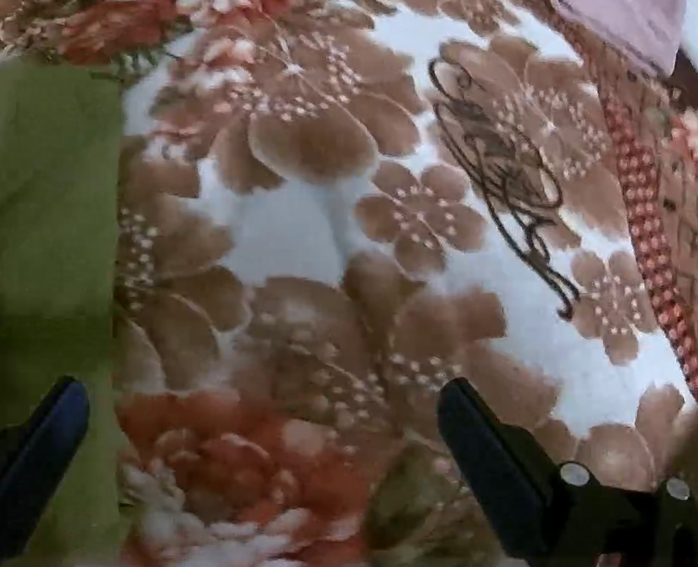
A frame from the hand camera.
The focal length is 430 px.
1. What's the spatial distance between the floral blanket at (308, 246) and point (282, 353)? [centimetres] Roughly is fine. Tell me briefly.
That's roughly 7 cm.
2. What's the spatial distance between point (422, 549) and point (17, 168)? [centimetres] Roughly is fine. Tell me briefly.
That's roughly 33 cm.
3. What's the spatial distance between point (379, 88) and point (534, 46)? [centimetres] Roughly is fine. Tell me briefly.
That's roughly 19 cm.
